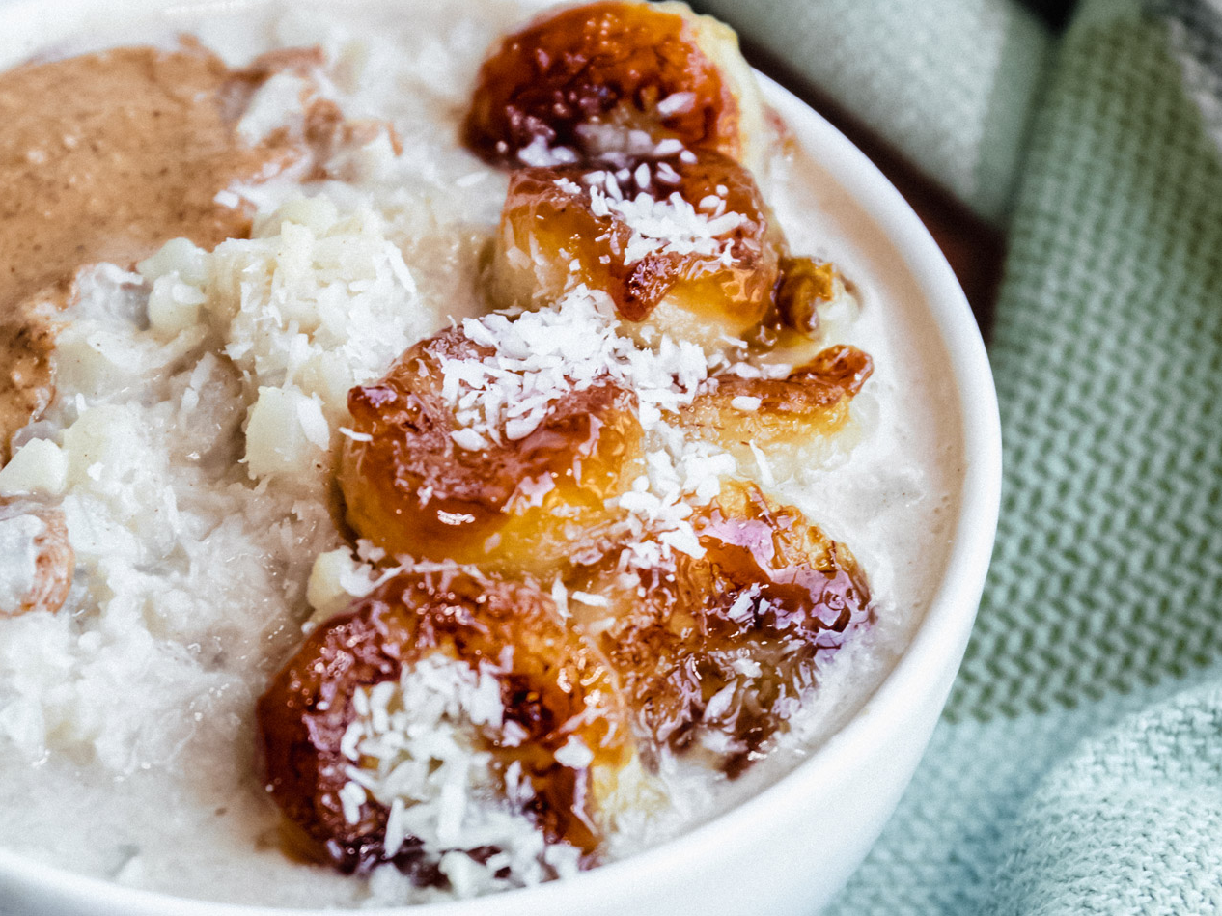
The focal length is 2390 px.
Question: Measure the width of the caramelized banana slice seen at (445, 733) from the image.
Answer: Looks like 31 millimeters.

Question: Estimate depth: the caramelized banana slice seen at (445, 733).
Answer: 198 millimeters or so.

